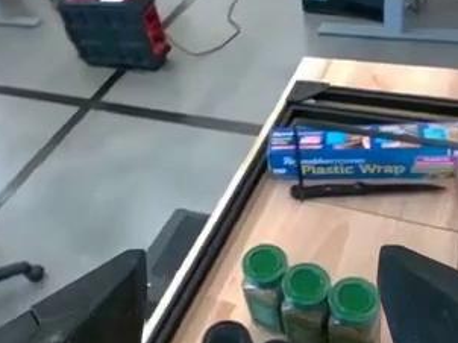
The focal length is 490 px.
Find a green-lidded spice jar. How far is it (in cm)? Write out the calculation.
Position in the image: (307, 278)
Edges: (283, 307), (328, 309)
Size in pixels = √((328 - 283)² + (309 - 307)²) = 45 px
Real size ≈ 4.2 cm
Depth = focal length · real size / size in pixels = 490 · 4.2 / 45 = 45.7 cm
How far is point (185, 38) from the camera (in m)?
2.79
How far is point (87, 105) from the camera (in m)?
2.51
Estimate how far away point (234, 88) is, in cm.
235.7
